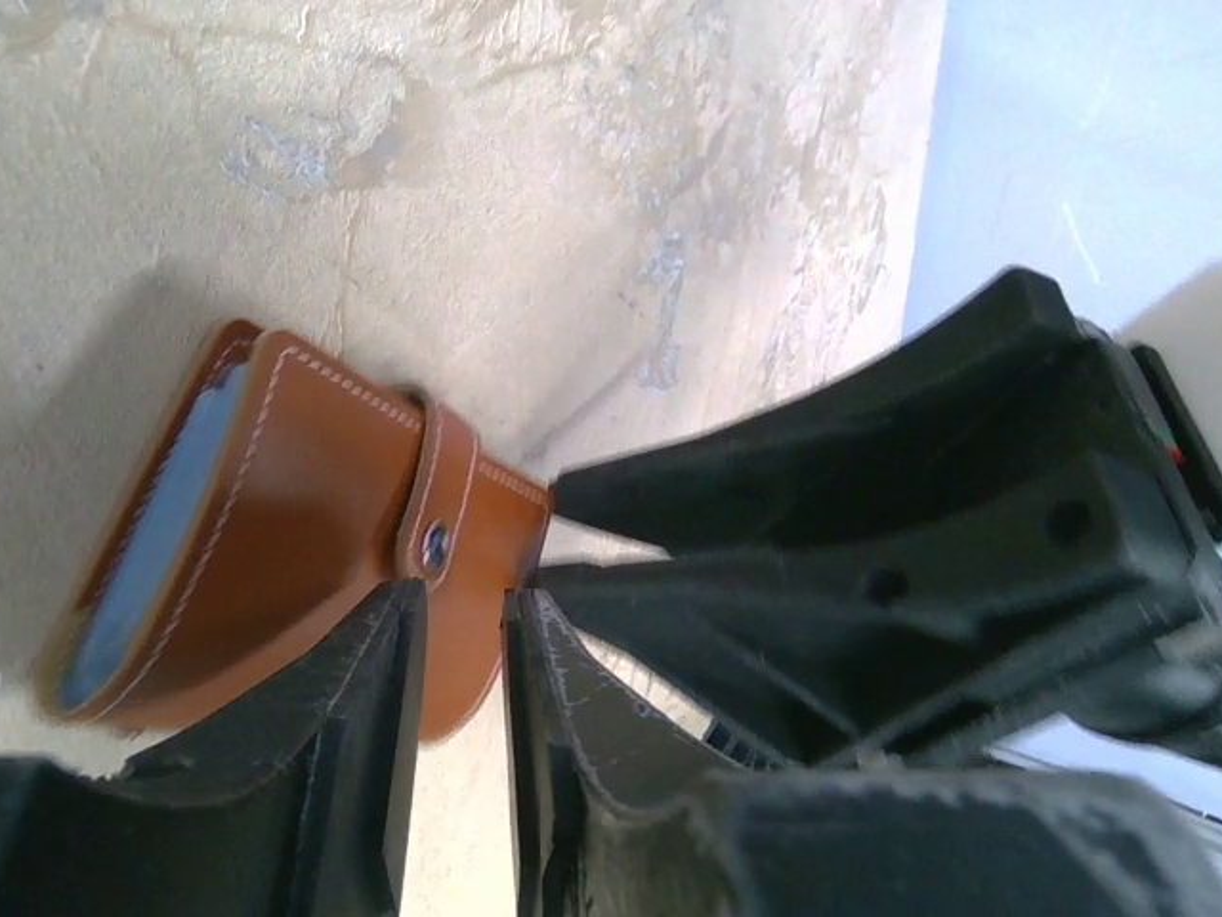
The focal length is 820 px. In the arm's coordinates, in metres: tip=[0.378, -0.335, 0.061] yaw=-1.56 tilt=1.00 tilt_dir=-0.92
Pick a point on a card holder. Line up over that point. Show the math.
Card holder: at (317, 488)
Spot straight below the gripper: (380, 567)
Gap right in the picture: about -0.013 m
Gap up in the picture: about 0.019 m
Picture right, in the arm's axes = (cos(yaw), sin(yaw)) = (cos(-1.56), sin(-1.56)) = (0.011, -1.000)
Picture up, in the arm's axes = (-sin(yaw), cos(yaw)) = (1.000, 0.011)
Move = gap right * picture right + gap up * picture up = -0.013 * (0.011, -1.000) + 0.019 * (1.000, 0.011) = (0.019, 0.013) m
Target = tip + move = (0.378, -0.335) + (0.019, 0.013) = (0.397, -0.322) m
Distance to move = sqrt(0.019^2 + 0.013^2) = 0.023 m
Lined up to begin with (within 0.02 m)? 0.023 >= 0.02, so no
